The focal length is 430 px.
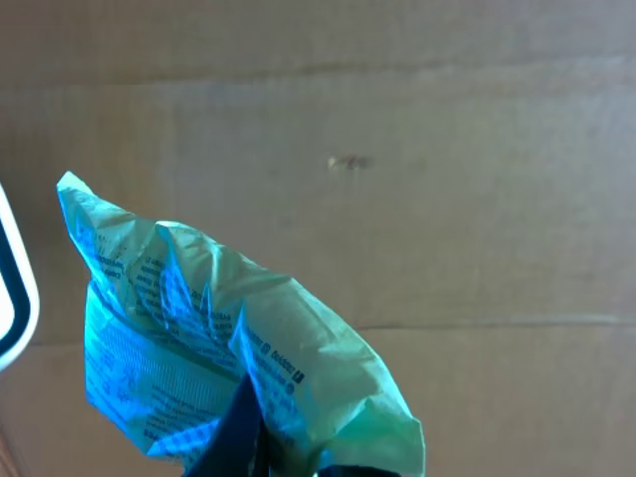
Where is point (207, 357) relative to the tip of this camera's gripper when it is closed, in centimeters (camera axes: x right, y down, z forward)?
(-1.9, -0.7, 0.2)

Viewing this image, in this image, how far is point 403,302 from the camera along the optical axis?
0.251 meters

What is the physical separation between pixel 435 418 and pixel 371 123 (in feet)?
0.622

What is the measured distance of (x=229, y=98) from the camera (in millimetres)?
210

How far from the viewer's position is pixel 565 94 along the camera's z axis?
0.697 feet

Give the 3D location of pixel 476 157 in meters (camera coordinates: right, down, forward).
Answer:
(0.080, -0.041, 0.222)

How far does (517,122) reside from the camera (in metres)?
0.217

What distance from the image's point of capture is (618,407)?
27.7 centimetres

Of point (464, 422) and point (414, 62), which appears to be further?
point (464, 422)

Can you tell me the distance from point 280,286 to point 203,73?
0.505 feet

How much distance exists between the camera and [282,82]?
0.682 feet

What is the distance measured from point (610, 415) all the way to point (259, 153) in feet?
0.886

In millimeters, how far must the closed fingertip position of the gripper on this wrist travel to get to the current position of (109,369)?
50

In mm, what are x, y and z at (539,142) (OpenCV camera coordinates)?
(110, -48, 220)

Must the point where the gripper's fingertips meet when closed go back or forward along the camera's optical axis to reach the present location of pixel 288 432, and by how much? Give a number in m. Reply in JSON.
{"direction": "back", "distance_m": 0.029}

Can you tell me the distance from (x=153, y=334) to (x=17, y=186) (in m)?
0.178

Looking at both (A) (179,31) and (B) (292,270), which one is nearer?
(A) (179,31)

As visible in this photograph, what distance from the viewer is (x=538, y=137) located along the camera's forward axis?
0.719 ft

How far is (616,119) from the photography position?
0.217 metres

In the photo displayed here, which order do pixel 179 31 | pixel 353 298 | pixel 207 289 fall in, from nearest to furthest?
1. pixel 207 289
2. pixel 179 31
3. pixel 353 298

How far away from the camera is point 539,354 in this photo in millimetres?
263

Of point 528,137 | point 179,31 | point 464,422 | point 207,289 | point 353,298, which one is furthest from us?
point 464,422

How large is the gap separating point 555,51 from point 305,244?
15.2cm

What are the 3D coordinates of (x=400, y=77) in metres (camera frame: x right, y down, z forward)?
(0.039, -0.077, 0.208)

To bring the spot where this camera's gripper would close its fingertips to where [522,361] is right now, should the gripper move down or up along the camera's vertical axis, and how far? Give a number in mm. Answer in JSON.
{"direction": "down", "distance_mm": 39}

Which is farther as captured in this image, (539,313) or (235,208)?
(539,313)

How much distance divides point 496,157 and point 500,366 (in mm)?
128
